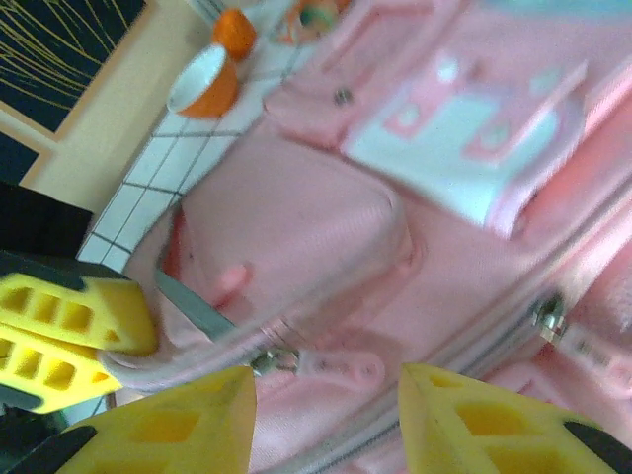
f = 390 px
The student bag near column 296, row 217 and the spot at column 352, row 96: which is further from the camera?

The spot at column 352, row 96 is more distant.

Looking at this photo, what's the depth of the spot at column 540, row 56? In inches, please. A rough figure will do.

The depth is 7 inches.

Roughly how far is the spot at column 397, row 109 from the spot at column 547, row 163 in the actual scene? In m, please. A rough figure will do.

Straight line: 0.09 metres.

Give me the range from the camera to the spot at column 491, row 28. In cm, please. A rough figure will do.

The camera is 22 centimetres from the spot at column 491, row 28.

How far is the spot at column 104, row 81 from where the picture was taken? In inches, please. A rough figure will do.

It's 28 inches away.

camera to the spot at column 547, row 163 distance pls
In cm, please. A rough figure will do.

I'd say 16 centimetres.

